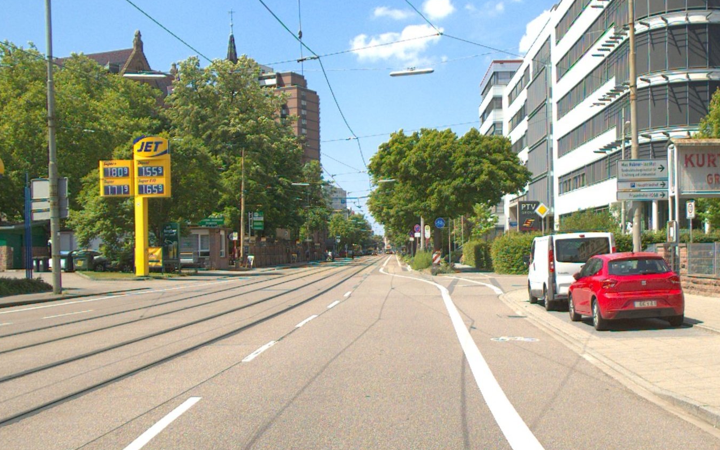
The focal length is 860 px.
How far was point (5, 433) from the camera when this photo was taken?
7753mm

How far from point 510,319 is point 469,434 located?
13.3m

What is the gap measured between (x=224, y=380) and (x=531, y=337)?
7.42m

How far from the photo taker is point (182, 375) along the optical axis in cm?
1098

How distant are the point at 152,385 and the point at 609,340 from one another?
787cm

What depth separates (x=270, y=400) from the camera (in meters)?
8.81

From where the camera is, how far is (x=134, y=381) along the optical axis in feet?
35.2

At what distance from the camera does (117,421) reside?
25.9 ft

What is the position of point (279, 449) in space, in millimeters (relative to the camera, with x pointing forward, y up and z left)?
(6814, -1687, 632)

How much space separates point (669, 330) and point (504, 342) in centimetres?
325

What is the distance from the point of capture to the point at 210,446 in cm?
693

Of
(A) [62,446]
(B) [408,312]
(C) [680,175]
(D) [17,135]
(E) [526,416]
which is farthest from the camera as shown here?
(D) [17,135]

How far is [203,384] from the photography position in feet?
32.9

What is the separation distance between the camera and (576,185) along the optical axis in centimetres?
6661

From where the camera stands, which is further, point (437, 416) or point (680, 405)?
point (680, 405)

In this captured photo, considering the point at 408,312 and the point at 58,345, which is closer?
the point at 58,345

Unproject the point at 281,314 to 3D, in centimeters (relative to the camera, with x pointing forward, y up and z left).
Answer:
(2188, -214, 196)

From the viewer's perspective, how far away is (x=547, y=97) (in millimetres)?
76371

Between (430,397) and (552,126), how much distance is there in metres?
69.4

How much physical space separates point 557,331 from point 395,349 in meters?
4.60

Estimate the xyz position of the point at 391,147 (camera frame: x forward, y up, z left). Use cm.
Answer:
(5799, 497, -215)

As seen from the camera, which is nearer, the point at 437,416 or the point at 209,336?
the point at 437,416

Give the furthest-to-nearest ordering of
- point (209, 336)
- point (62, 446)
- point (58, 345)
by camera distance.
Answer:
point (209, 336)
point (58, 345)
point (62, 446)
